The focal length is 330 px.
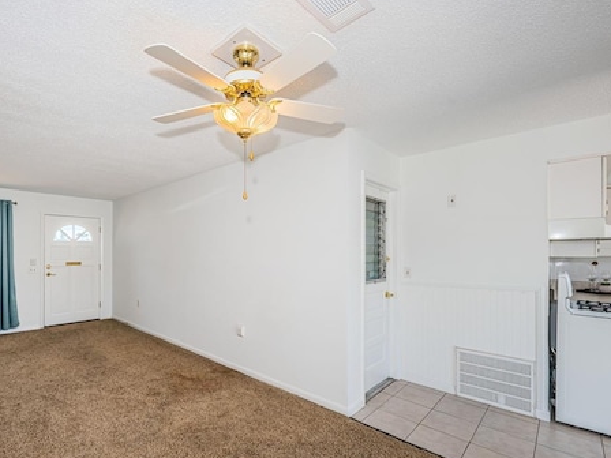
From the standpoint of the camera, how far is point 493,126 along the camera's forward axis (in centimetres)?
290

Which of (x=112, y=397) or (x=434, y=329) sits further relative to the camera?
(x=434, y=329)

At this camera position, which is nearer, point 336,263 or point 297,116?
point 297,116

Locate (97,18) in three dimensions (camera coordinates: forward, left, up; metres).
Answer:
(1.39, 0.91, 0.91)

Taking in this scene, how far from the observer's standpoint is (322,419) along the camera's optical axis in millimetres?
2567

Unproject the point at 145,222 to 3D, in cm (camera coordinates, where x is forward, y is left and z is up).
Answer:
(500, 258, 9)

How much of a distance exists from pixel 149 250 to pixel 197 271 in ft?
4.49

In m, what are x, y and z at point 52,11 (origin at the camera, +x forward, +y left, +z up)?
(1.33, 1.07, 0.92)

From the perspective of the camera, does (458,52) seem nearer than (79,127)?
Yes

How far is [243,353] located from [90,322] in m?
3.70

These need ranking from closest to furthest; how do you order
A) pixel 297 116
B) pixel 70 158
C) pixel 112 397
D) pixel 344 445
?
1. pixel 297 116
2. pixel 344 445
3. pixel 112 397
4. pixel 70 158

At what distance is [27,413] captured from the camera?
229cm

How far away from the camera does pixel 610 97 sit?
250cm

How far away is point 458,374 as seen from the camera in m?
3.19

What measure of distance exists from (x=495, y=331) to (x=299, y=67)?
111 inches

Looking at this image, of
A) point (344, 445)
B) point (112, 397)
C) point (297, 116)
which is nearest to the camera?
point (297, 116)

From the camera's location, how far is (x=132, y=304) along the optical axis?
17.0 feet

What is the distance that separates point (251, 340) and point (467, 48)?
2911 mm

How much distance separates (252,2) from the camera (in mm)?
1385

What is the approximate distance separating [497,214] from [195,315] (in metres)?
3.39

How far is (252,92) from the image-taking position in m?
1.57

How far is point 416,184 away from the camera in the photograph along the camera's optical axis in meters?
3.58

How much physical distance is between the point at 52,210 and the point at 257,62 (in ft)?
17.2
